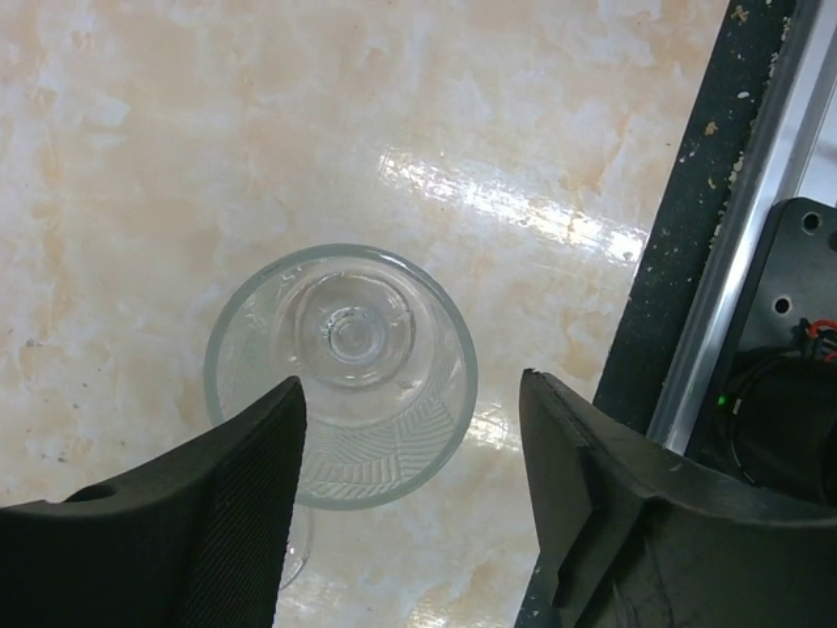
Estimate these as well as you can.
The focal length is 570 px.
- If the gripper were to line up with the black rail @ column 667, row 262, would it shift left or right?
A: left B: right
- B
- how far till the fingertips are even with the black rail @ column 667, row 262
A: 3 in B: 5 in
- B
